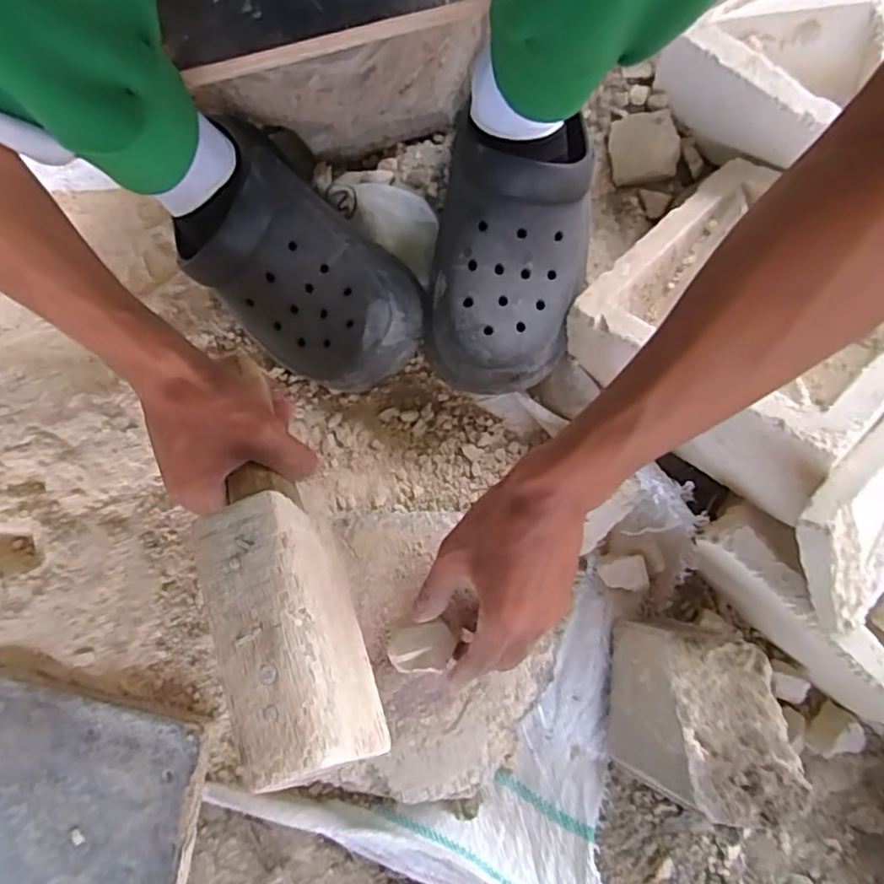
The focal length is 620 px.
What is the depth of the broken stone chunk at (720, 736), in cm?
43.9
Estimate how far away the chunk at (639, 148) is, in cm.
52.6
